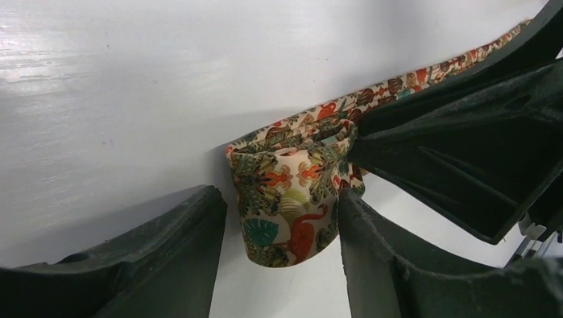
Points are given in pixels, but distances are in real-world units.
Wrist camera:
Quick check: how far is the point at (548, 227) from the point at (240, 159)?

14.4 cm

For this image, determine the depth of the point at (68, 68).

11.2 cm

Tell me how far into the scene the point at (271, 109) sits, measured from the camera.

17.0 cm

